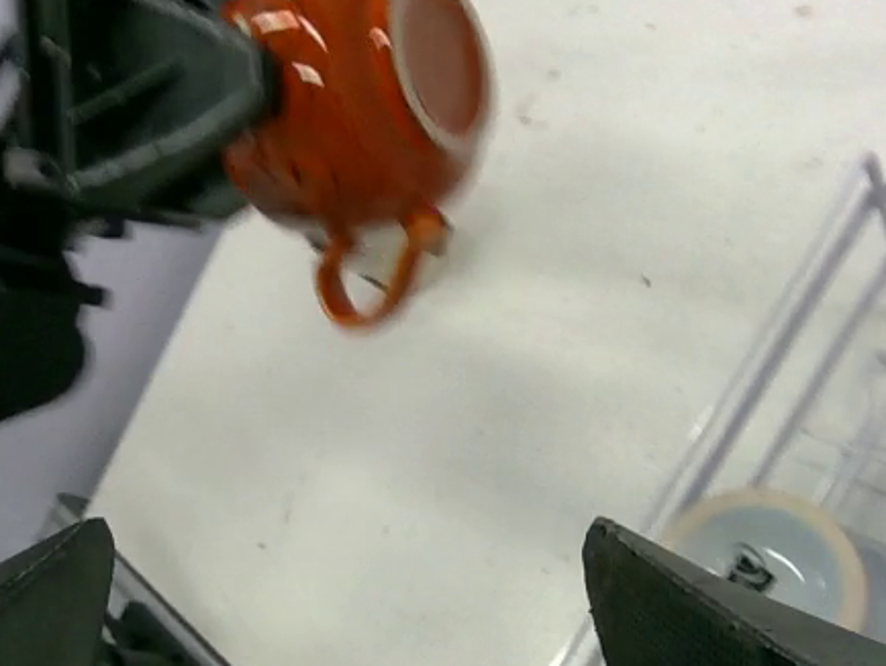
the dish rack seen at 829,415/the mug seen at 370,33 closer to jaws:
mug
